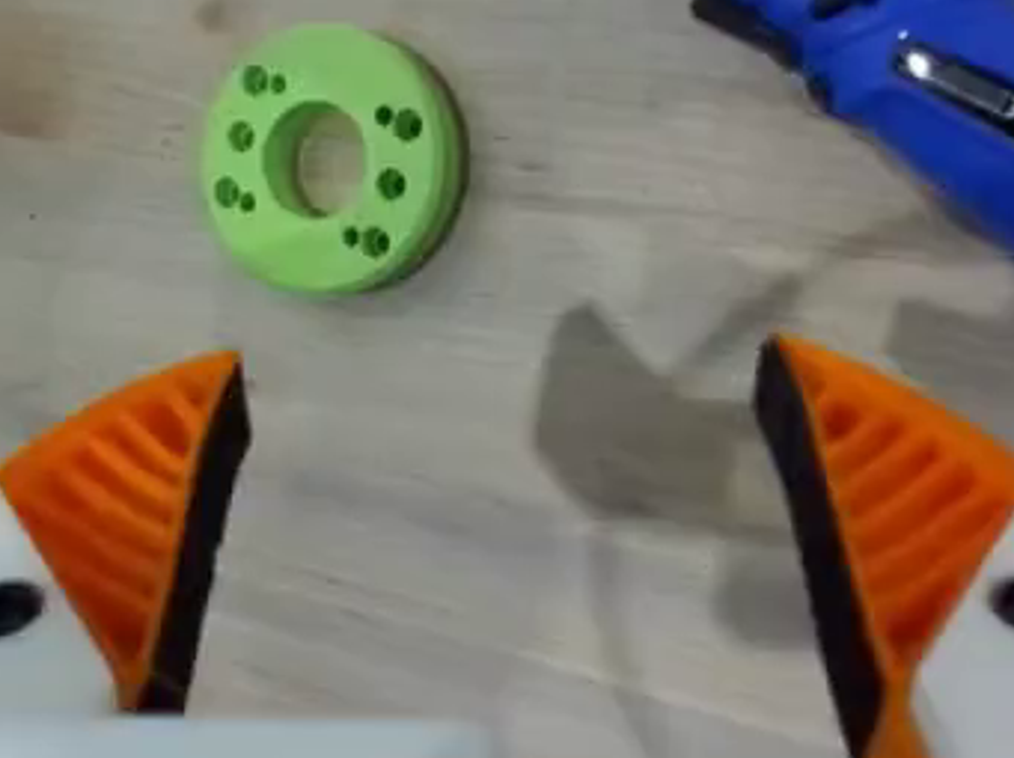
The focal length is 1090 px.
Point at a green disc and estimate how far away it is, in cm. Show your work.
Location: (322, 69)
Edges: (333, 25), (333, 292)
Size in pixels = 292 − 25 = 267 px
True size ≈ 8.6 cm
Depth = focal length × true size / size in pixels = 1090 × 8.6 / 267 = 35.1 cm
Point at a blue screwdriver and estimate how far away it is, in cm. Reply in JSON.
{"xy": [881, 7], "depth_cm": 27.6}
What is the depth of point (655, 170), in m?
0.337
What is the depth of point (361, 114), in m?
0.348
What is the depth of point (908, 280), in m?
0.314
